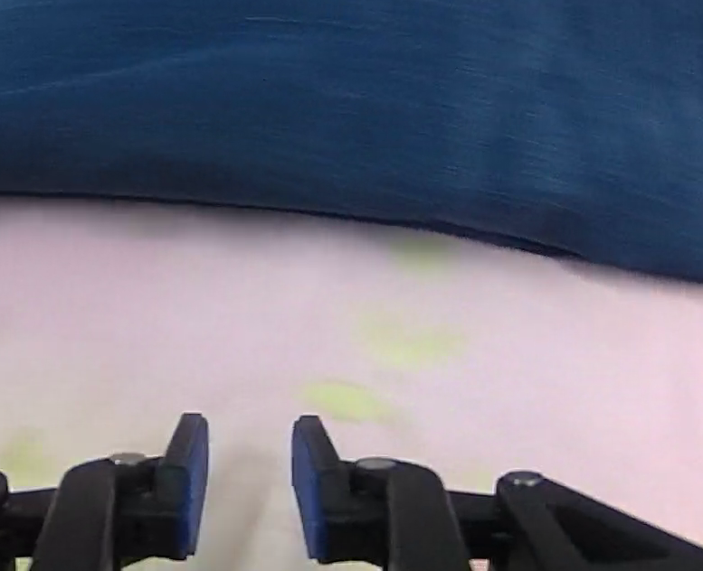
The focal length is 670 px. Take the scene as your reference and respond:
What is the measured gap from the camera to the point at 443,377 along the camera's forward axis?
0.210m

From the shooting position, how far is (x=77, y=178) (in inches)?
8.67

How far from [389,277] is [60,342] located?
0.110 meters

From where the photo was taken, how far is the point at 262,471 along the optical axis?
7.39 inches

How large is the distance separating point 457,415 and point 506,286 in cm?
5.1

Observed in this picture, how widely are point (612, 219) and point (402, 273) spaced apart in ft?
0.272

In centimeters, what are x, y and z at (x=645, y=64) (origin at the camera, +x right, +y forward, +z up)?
(13.6, 27.5, 9.7)

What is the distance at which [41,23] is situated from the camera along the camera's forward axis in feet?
0.858

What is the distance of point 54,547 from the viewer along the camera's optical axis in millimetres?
69

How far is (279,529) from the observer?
0.586 ft

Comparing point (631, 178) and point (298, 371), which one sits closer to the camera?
point (298, 371)

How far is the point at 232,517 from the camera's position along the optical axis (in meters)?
0.179

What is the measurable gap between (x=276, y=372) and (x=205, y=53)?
12.1 cm

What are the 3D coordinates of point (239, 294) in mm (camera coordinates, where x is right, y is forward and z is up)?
(-36, 217, -3)

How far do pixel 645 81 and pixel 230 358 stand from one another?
212mm

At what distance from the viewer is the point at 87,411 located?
190mm

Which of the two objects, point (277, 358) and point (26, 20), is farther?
point (26, 20)

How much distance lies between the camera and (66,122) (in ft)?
0.705

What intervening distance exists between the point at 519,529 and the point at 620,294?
0.172 m

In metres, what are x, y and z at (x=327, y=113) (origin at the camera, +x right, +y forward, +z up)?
(-0.008, 0.231, 0.060)

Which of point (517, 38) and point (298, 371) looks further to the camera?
point (517, 38)
